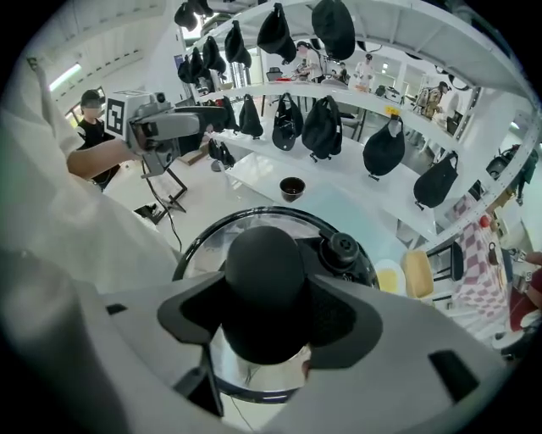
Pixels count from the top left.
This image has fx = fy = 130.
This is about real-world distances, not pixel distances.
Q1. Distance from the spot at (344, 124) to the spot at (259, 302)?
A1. 158.1 cm.

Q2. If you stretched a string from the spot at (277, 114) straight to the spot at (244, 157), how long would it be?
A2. 119.0 cm.

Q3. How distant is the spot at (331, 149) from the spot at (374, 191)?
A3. 32.7 cm.

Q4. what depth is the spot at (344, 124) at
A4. 104.8 cm.

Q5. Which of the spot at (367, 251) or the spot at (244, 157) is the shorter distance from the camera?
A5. The spot at (367, 251).

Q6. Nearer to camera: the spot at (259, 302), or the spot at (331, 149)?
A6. The spot at (259, 302).

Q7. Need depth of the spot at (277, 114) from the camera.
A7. 56.0 cm.

